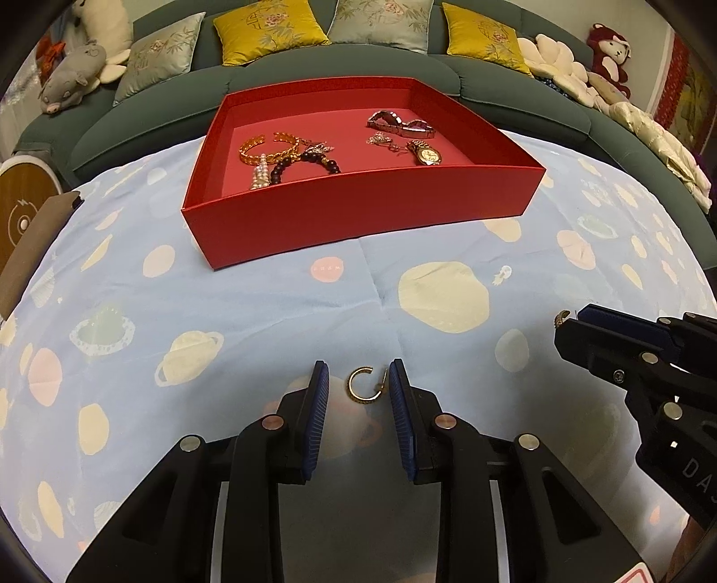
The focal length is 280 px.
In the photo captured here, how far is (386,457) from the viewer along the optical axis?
0.11 m

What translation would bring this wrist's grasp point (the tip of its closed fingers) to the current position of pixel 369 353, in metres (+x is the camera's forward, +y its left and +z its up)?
(0.002, -0.005, 0.010)

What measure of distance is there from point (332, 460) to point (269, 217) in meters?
0.12

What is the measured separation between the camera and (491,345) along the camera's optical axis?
5.38 inches

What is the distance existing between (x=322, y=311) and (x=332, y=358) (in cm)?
2.6

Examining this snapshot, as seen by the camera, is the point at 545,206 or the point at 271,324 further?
the point at 545,206

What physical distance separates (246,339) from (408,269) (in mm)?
98

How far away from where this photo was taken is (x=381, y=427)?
4.51 inches

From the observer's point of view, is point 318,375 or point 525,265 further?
point 525,265

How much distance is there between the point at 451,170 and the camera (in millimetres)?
141

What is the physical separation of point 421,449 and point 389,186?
5.01 inches

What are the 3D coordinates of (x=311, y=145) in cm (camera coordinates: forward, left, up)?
(23.8, 4.8, 15.1)

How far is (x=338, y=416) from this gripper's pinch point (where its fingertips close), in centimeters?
2.4

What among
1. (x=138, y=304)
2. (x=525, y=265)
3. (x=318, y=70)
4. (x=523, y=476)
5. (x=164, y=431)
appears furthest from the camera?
(x=318, y=70)

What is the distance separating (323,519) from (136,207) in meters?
0.29

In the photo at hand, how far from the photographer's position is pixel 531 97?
2.136 ft

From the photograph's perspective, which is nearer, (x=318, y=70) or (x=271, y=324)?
(x=271, y=324)

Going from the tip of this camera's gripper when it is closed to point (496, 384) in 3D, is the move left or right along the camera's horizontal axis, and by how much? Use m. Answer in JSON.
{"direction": "right", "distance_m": 0.069}

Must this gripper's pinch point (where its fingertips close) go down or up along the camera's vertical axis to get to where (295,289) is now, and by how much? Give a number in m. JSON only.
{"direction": "up", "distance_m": 0.041}

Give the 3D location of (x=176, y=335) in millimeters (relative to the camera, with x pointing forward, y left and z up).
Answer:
(132, 104, -19)

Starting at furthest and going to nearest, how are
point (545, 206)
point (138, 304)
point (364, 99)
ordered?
point (364, 99) → point (545, 206) → point (138, 304)

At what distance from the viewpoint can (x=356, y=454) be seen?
0.353ft

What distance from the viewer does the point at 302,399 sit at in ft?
0.30

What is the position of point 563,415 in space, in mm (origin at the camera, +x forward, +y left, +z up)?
(114, -112, -63)

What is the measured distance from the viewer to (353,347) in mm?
134

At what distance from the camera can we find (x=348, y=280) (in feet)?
0.51

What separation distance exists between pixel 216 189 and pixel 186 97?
0.76 metres
